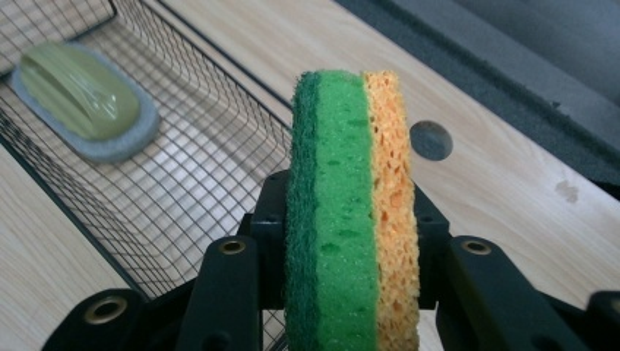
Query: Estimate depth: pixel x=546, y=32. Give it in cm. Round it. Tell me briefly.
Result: From the lens, pixel x=546, y=32 is about 129 centimetres away.
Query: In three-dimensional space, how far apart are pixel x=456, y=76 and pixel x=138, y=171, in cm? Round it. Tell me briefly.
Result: Pixel x=138, y=171 lies at a distance from pixel x=456, y=76 of about 116 centimetres.
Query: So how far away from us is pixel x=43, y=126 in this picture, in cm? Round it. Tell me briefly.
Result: The z-distance from the camera to pixel x=43, y=126 is 30 centimetres.
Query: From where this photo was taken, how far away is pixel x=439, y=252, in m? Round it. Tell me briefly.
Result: From the lens, pixel x=439, y=252 is about 0.08 metres away.
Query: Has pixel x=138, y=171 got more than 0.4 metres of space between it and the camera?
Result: No.
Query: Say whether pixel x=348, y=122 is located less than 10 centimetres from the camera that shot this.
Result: Yes.
